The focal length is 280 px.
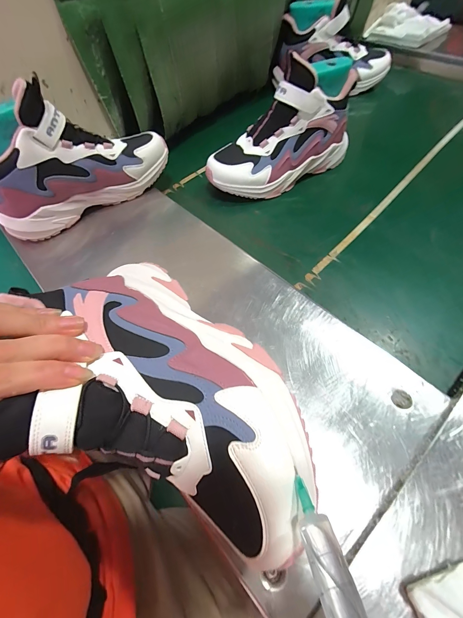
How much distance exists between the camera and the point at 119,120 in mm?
481

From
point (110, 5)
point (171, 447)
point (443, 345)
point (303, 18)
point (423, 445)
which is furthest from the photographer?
point (303, 18)

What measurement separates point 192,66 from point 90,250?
0.373m

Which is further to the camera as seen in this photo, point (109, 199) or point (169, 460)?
point (109, 199)

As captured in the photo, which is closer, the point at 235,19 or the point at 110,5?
the point at 110,5

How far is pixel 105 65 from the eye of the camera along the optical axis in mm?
427

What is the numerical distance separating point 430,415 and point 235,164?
430 millimetres

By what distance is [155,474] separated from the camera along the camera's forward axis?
0.198 m

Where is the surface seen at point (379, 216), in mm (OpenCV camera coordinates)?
(239, -149, 453)

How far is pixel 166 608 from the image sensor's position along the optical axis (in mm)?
304

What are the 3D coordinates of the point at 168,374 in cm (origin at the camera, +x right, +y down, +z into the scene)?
(-4.3, 4.5, 19.3)

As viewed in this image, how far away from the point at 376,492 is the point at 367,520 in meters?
0.022

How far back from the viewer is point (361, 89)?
0.666 m

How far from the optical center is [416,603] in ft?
0.599

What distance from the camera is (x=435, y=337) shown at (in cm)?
34.1

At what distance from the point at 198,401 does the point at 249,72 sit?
0.718 m

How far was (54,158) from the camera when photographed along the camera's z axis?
37.8cm

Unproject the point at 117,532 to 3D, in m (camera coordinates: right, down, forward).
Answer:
(-0.130, 0.256, 0.320)

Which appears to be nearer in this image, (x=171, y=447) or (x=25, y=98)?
(x=171, y=447)

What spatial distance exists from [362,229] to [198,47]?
0.425m

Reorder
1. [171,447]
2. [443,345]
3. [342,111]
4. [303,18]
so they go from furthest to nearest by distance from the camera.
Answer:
[303,18]
[342,111]
[443,345]
[171,447]

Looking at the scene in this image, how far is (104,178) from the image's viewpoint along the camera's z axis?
0.425 m

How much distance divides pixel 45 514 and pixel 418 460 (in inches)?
12.58
